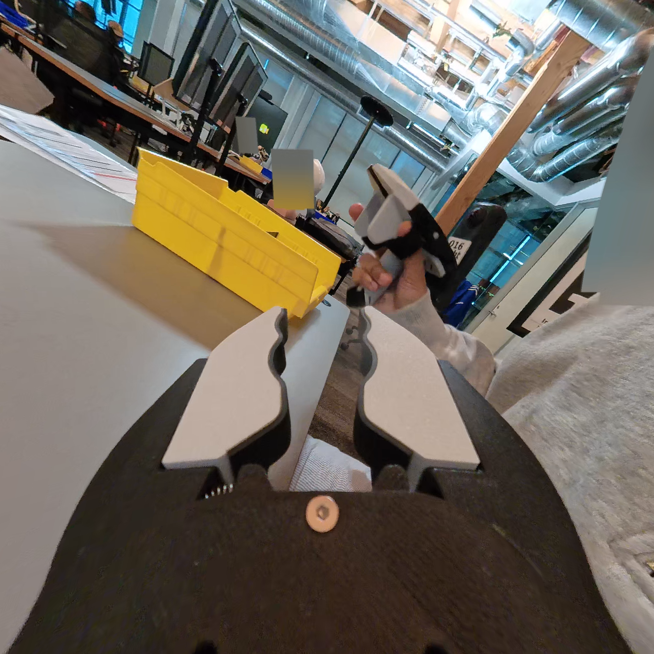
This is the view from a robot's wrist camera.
Quick one: depth of pixel (398, 299), in millimetres?
The camera is 323 millimeters from pixel (398, 299).

Along the viewing direction, how far away is pixel (33, 553), in millimetres?
The camera is 112 millimeters from pixel (33, 553).

How far is it from pixel (398, 299) over to pixel (346, 1), in millimetres?
5355 millimeters or so.

What's the range from the camera to pixel (519, 8), in millimetres?
The depth is 1866 millimeters.

For the log: distance between pixel (176, 417) and pixel (519, 8), in millimetres?
Straight line: 3137 millimeters.

